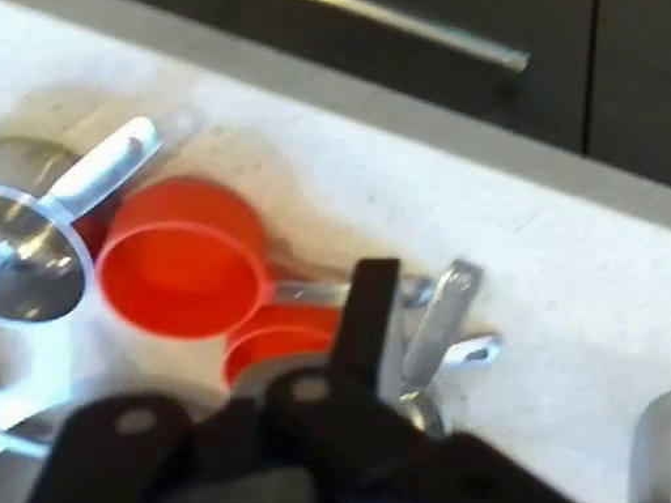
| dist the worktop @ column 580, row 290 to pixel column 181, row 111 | 7.9 inches |
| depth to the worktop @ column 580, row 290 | 17.6 inches |
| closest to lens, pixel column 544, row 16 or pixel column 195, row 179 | pixel column 195, row 179 |
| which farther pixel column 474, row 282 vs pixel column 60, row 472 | pixel column 474, row 282 |
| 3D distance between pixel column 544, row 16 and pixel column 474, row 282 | 7.9 inches |
